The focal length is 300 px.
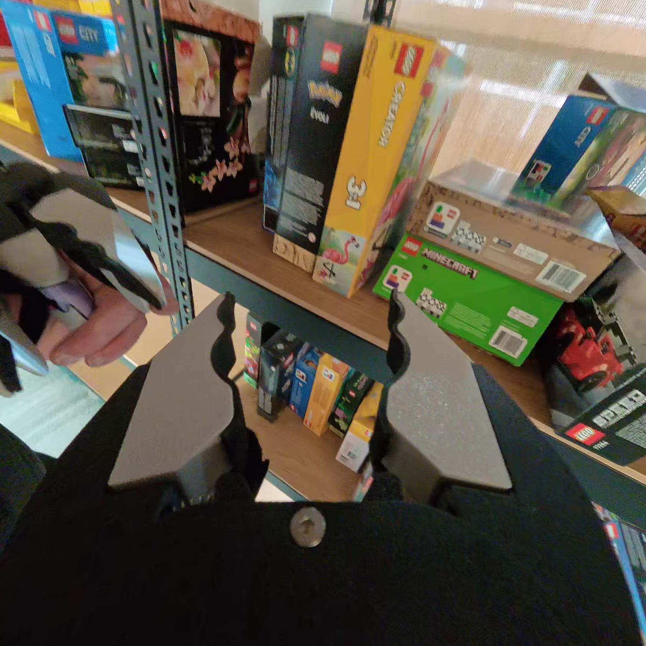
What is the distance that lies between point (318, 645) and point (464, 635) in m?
0.02

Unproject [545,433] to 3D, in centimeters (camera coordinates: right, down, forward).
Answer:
(22.2, 11.1, 31.3)

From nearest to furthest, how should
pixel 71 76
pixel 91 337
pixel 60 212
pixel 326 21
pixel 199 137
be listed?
pixel 60 212, pixel 91 337, pixel 326 21, pixel 199 137, pixel 71 76

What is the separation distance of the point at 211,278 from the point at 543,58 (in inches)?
30.71

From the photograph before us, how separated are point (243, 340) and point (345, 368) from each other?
14.10 inches

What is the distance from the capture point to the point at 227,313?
0.12m

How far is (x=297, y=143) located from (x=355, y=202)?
0.336 feet

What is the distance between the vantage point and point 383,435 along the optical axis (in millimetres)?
73

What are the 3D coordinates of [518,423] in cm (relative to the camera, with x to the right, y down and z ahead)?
(4.7, 2.4, 7.5)

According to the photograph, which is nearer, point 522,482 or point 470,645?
point 470,645

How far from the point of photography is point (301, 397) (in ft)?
2.59

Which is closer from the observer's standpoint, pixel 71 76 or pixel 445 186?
pixel 445 186

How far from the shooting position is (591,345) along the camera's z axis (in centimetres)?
30.6

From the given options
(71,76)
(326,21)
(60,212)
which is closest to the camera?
(60,212)

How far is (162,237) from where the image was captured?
1.518ft

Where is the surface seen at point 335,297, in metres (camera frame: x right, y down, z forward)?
(0.015, -0.036, 0.407)

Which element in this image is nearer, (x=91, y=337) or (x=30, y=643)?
(x=30, y=643)

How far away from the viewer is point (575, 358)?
321mm

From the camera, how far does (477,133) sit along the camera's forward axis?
713 mm

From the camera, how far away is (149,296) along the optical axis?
0.12 meters

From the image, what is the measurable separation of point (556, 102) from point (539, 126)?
45 millimetres

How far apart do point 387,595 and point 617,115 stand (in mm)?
670

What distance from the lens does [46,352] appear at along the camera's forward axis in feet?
0.61
